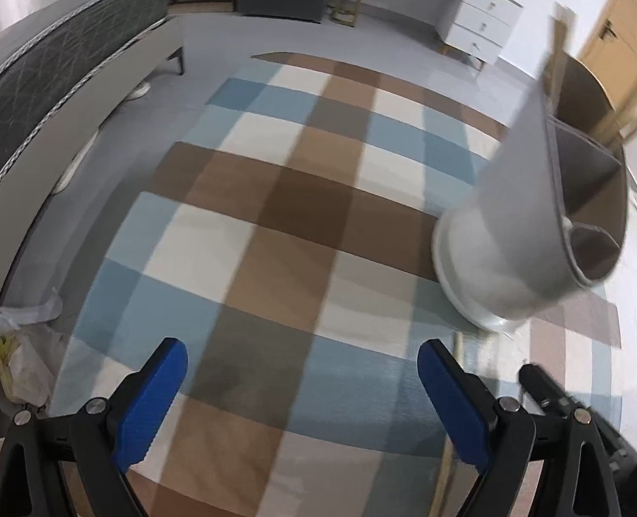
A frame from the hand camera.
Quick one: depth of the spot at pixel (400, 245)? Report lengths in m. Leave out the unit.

0.226

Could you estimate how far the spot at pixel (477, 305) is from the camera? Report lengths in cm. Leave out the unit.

18.2

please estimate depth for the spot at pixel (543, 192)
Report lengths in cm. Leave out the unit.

10.8

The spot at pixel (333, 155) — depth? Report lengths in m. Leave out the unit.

0.260

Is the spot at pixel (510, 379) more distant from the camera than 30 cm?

nope

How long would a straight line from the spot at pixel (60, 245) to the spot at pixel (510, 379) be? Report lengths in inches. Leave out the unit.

32.6

